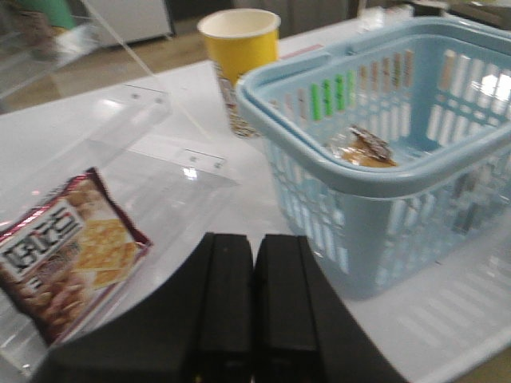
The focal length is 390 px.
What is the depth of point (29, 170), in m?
0.662
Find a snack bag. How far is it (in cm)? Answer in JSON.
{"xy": [75, 246], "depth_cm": 39.8}
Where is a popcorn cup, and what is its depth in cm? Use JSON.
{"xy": [240, 36], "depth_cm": 55.1}
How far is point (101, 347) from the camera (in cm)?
6.5
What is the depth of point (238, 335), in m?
0.075
